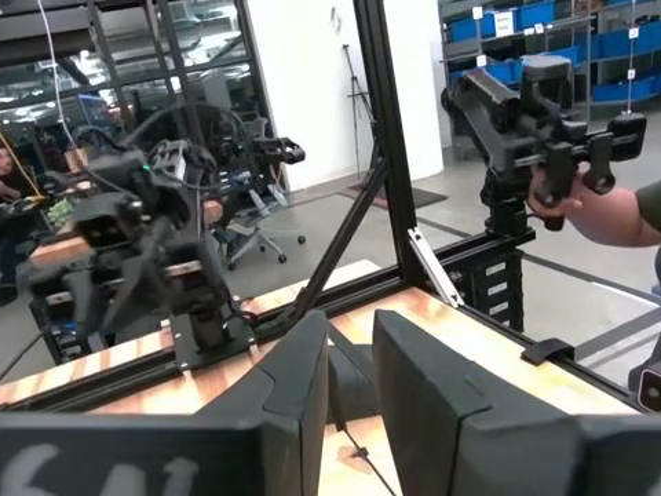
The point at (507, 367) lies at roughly 575 mm from the camera.
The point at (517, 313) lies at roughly 963 mm from the camera.
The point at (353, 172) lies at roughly 5433 mm from the camera.
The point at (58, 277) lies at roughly 449 mm from the camera.
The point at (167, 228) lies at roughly 525 mm from the camera.
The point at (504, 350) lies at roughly 608 mm from the camera.
